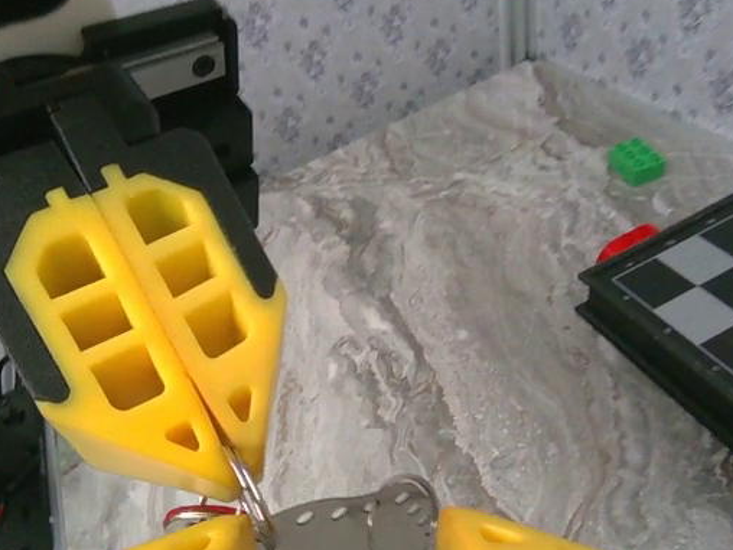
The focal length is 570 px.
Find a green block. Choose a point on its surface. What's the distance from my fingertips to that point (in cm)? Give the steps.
Where the fingertips would meet: pixel (345, 538), depth: about 9.3 cm
Green block: pixel (634, 159), depth: about 55.2 cm
Ahead = object depth - fingertip depth = 55.2 - 9.3 = 45.9 cm
Right of the fingertips: about 29.0 cm
Down from the fingertips: about -19.9 cm
Distance = sqrt(ahead^2 + right^2 + down^2) = sqrt(45.9^2 + 29.0^2 + (-19.9)^2) = 57.8 cm
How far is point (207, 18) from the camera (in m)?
0.136
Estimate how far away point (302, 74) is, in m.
0.713
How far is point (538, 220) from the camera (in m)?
0.554
